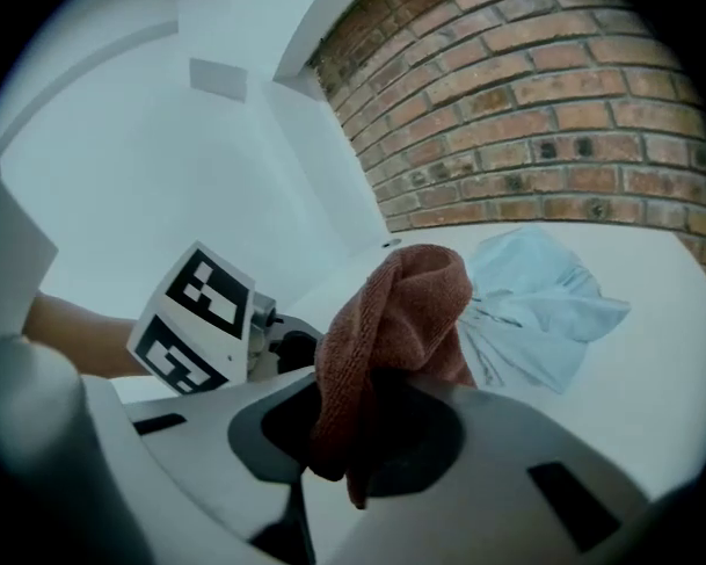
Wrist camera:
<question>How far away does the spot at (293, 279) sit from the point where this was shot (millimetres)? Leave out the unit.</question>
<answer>514</answer>
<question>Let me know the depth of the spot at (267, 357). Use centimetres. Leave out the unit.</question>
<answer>13.8</answer>
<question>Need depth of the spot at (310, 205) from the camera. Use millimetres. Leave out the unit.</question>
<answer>511</answer>
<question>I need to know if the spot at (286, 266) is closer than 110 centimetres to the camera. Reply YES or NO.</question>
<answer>YES</answer>
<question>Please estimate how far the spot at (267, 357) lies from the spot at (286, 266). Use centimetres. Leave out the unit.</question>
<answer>39.8</answer>
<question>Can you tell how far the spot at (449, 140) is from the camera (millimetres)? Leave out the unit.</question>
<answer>331</answer>
